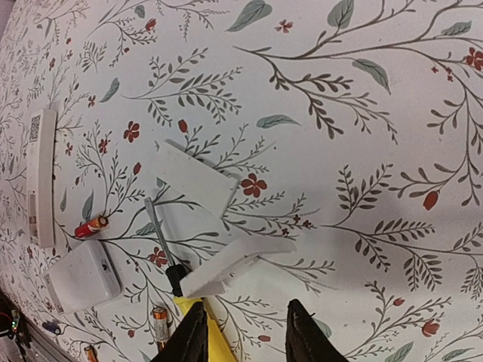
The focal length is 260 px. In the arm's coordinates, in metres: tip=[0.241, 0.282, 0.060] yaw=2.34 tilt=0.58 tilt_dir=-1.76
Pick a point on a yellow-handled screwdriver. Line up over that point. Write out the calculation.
Yellow-handled screwdriver: pixel (219, 348)
Where the gripper would land: (277, 271)
Error right in the picture ~ -0.035 m
Error up in the picture ~ -0.055 m
Picture right, in the arm's axes = (cos(yaw), sin(yaw)) = (cos(2.34), sin(2.34)) = (-0.696, 0.718)
Picture up, in the arm's axes = (-sin(yaw), cos(yaw)) = (-0.718, -0.696)
Move = error right * picture right + error up * picture up = -0.035 * (-0.696, 0.718) + (-0.055) * (-0.718, -0.696) = (0.064, 0.013) m
Target = tip + move = (0.241, 0.282) + (0.064, 0.013) = (0.305, 0.295) m
Length of the move = sqrt(0.064**2 + 0.013**2) = 0.065 m
Already lined up (within 0.02 m)? 0.065 >= 0.02, so no
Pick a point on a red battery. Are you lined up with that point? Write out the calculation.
Red battery: pixel (93, 226)
Where the gripper would land: (277, 271)
Error right in the picture ~ -0.147 m
Error up in the picture ~ 0.020 m
Picture right, in the arm's axes = (cos(yaw), sin(yaw)) = (cos(2.34), sin(2.34)) = (-0.696, 0.718)
Picture up, in the arm's axes = (-sin(yaw), cos(yaw)) = (-0.718, -0.696)
Move = error right * picture right + error up * picture up = -0.147 * (-0.696, 0.718) + 0.020 * (-0.718, -0.696) = (0.088, -0.119) m
Target = tip + move = (0.241, 0.282) + (0.088, -0.119) = (0.329, 0.163) m
Length of the move = sqrt(0.088**2 + (-0.119)**2) = 0.148 m
Lined up (within 0.02 m)? 0.148 >= 0.02, so no
